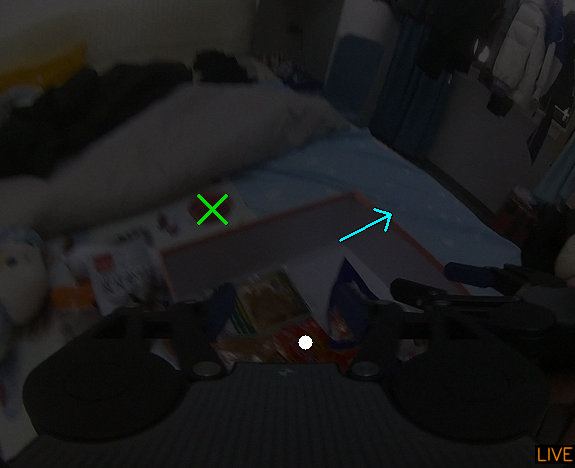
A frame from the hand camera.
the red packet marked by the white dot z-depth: 0.352 m
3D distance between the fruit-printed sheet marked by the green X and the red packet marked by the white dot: 0.318 m
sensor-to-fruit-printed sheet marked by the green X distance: 0.529 m
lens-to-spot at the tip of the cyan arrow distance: 0.613 m
